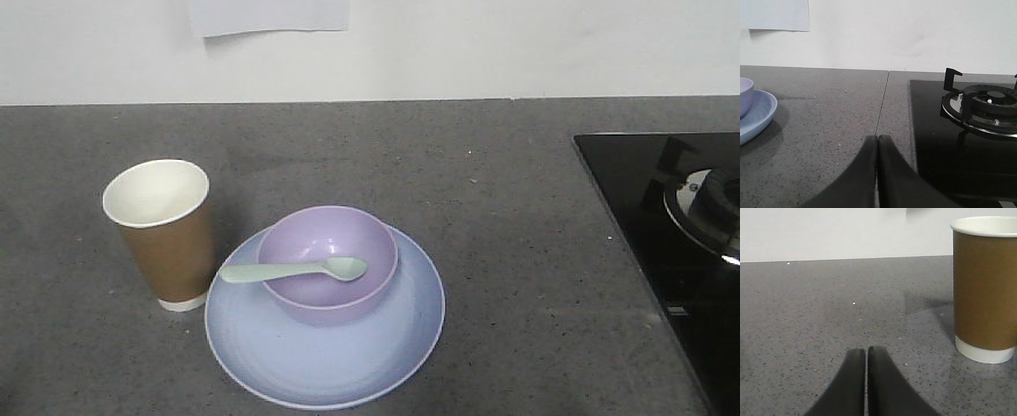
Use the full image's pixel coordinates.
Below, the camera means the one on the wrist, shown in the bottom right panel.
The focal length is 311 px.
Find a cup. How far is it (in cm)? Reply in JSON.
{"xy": [998, 287], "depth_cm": 27.0}
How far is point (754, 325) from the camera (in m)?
0.36
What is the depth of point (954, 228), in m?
0.28
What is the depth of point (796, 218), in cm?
60.9
